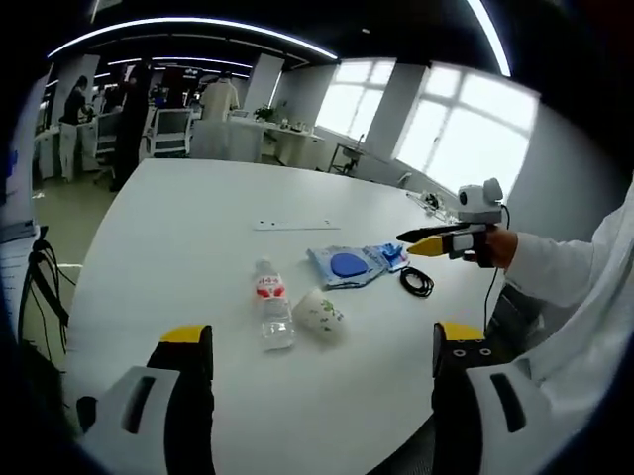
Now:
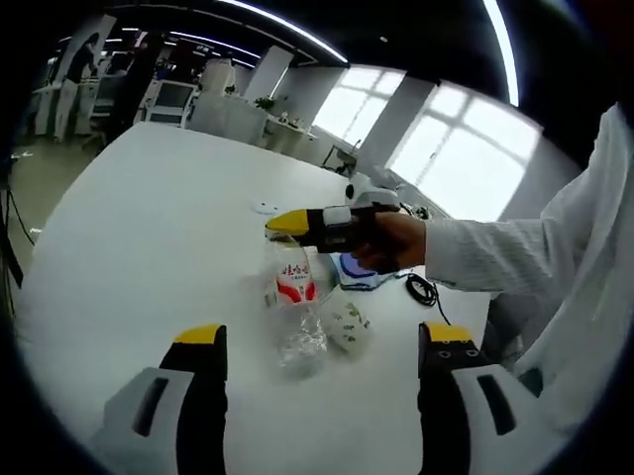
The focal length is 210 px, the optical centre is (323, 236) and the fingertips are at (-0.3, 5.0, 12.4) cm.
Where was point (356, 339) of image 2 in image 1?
[331, 330]
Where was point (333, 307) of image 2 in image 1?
[309, 304]
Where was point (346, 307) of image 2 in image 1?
[321, 303]
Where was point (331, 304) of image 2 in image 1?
[308, 301]
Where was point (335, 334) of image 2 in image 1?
[314, 326]
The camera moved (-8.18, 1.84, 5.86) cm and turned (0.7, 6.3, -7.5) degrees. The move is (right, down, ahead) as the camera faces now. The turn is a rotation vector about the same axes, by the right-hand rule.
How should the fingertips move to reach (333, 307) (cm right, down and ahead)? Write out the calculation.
Same point in image 1: (309, 304)
Lens distortion: small
With the camera's turn undone = (309, 304) rotated by (-0.7, -6.3, 7.5) degrees = (276, 304)
Shift in x = 276 - 333 = -57 px
Pixels from centre = 276 - 323 = -47 px
Depth = (focal length × move right - pixels from centre × move ahead) / shift = (210 × (-8.18) - (-47) × 5.86) / (-57) = (-1717.8 - (-275.42)) / (-57) = -1442.38 / (-57) = 25.3 cm
Right of the camera ≈ 1.3 cm
Down from the camera ≈ 9.0 cm
From the fingertips = (right, down, depth) - fingertips = (1.3, 9.0, 25.3) - (-0.3, 5.0, 12.4) = (1.6, 4.0, 12.9) cm
Between the fingers? no
